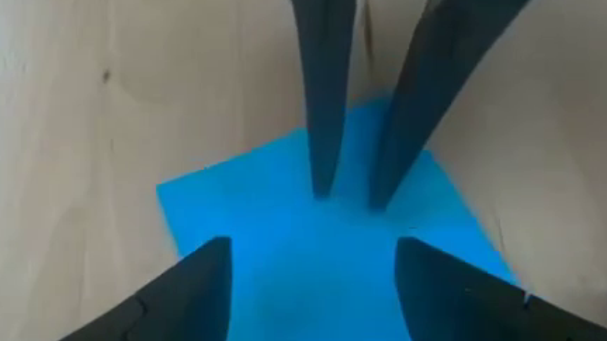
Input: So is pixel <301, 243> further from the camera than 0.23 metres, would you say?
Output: No
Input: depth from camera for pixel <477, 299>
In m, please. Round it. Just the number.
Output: 0.07
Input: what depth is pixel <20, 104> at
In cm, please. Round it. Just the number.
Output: 15
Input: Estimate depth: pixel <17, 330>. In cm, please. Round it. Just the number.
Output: 11
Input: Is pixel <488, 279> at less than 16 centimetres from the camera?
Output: Yes
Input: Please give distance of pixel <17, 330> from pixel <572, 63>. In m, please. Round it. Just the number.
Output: 0.18
